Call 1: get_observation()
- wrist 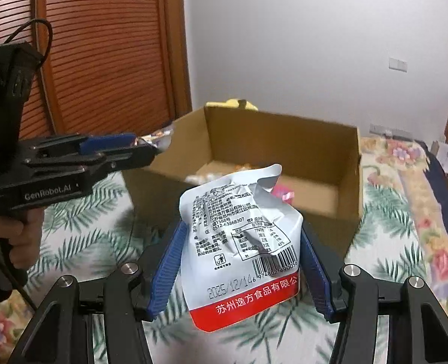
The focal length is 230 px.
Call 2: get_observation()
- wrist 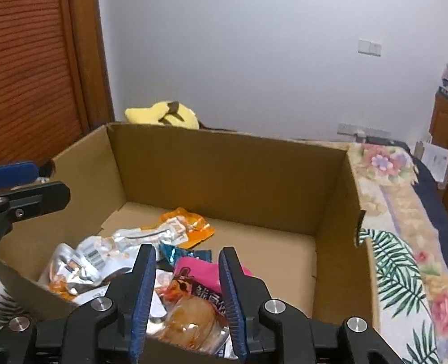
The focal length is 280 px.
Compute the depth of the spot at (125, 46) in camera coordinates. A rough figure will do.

Depth: 1866 mm.

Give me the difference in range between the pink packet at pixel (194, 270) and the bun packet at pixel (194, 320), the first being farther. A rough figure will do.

Something like 37 mm.

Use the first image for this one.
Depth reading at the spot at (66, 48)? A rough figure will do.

607 mm.

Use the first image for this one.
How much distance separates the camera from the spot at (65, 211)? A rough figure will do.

Depth: 391 mm.

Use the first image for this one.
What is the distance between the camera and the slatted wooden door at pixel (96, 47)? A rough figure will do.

Roughly 728 mm.

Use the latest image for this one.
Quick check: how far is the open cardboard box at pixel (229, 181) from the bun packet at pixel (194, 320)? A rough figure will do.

I'd say 178 mm.

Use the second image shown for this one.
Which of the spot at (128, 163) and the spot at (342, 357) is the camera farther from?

I think the spot at (128, 163).

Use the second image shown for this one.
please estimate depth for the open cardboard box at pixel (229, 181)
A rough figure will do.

Roughly 334 mm.

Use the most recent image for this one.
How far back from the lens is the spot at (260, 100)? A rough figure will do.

It's roughly 1904 mm from the lens.

